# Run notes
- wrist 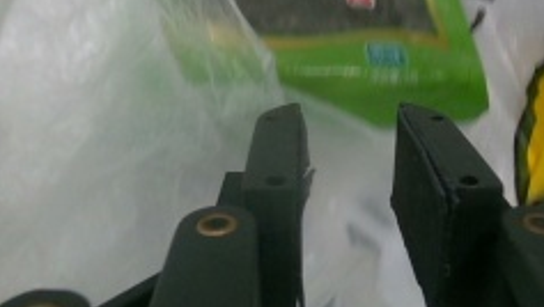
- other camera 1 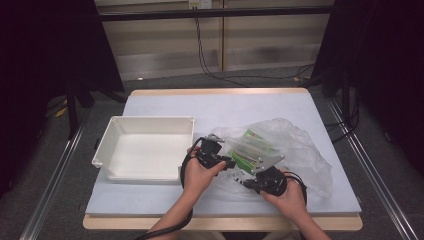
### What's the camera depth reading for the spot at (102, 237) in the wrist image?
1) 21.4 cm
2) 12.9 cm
2

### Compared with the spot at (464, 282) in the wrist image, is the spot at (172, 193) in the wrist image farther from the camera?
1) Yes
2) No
1

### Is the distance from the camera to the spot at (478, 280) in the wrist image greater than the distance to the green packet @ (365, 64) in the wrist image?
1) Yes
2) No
2

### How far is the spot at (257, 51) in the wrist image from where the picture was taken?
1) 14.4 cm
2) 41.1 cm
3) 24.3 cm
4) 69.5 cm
1

